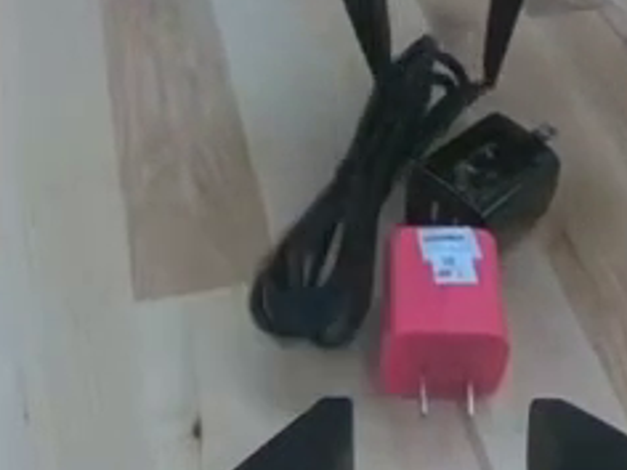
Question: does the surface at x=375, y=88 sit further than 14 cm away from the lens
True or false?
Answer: true

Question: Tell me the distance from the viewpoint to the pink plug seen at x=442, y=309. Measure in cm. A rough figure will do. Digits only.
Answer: 23

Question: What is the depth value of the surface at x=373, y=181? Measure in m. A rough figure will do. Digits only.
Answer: 0.27

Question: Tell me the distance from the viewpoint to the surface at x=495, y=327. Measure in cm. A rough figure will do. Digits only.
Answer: 22

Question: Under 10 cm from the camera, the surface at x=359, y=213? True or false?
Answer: false

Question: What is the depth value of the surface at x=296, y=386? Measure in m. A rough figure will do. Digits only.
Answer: 0.25

